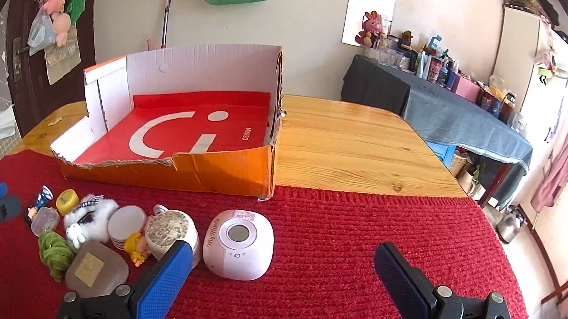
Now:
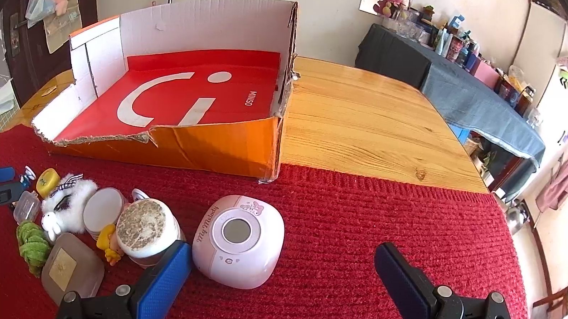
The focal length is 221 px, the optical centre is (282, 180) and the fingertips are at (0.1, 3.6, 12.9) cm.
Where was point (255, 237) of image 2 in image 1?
[253, 237]
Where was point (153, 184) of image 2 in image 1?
[169, 204]
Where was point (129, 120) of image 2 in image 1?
[142, 152]
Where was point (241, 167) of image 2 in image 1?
[243, 187]
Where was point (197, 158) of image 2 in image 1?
[207, 180]
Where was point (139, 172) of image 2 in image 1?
[155, 194]
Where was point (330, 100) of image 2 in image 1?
[315, 131]
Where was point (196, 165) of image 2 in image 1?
[205, 187]
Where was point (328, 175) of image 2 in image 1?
[314, 192]
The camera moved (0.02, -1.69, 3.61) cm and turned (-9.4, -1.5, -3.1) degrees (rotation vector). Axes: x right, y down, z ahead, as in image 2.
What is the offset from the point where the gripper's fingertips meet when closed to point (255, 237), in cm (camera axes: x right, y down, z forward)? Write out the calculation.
Match in image 1: (253, 237)
Lens distortion: small
With the camera's turn undone = (253, 237) rotated by (9.4, 1.5, 3.1) degrees = (258, 198)
Shift in y = 198 - 237 = -39 px
Pixels from centre = 198 - 180 = 18 px
Depth = (focal length · move down - pixels from centre · move ahead) / shift = (221 · (-1.69) - 18 · 3.61) / (-39) = (-373.49 - 64.98) / (-39) = -438.47 / (-39) = 11.2 cm
Right of the camera = (x - centre x) · depth / focal length = (255 - 282) · 11.2 / 221 = -1.4 cm
Down from the camera = (y - centre y) · depth / focal length = (237 - 180) · 11.2 / 221 = 2.9 cm
Offset = (right, down, depth) - fingertips = (-1.4, 2.9, 11.2) - (0.1, 3.6, 12.9) = (-1.5, -0.7, -1.7) cm
Is that point where the fingertips would close? maybe
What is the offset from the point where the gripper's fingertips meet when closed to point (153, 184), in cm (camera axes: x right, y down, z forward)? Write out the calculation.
Match in image 1: (169, 204)
Lens distortion: too large to triangulate
Estimated depth ≈ 14.4 cm
Right of the camera ≈ -9.5 cm
Down from the camera ≈ 0.3 cm
Offset = (right, down, depth) - fingertips = (-9.5, 0.3, 14.4) - (0.1, 3.6, 12.9) = (-9.6, -3.3, 1.5) cm
Is that point where the fingertips would close? no
